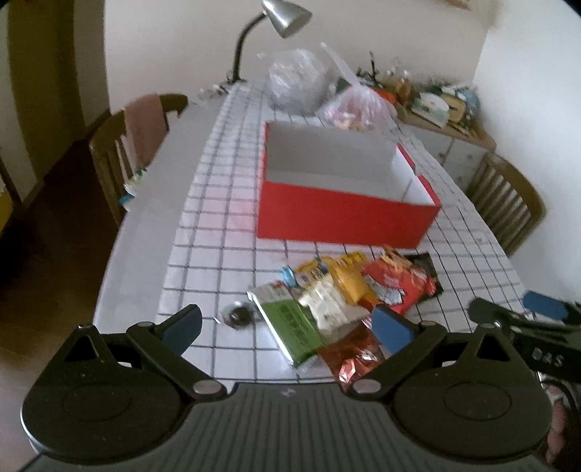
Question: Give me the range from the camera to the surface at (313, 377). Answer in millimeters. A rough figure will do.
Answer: 282 millimeters

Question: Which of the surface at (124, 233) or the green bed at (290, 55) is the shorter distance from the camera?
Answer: I can't see the green bed here.

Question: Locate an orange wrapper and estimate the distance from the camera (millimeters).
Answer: (358, 359), 260 millimeters

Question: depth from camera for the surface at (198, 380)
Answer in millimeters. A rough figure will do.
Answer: 62 millimeters

